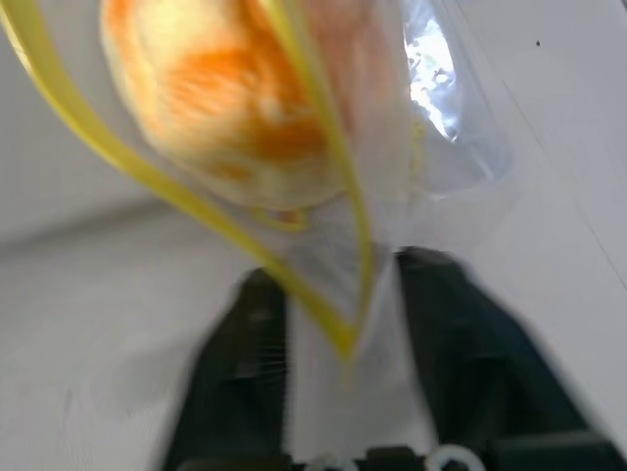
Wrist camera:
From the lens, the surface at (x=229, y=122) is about 7.5 centimetres away.
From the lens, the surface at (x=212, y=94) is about 7.4 centimetres away.
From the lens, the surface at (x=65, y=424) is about 9.3 centimetres away.
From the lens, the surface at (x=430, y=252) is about 9.2 centimetres away.
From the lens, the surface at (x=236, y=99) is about 7.4 centimetres away.
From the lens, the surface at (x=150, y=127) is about 8.1 centimetres away.
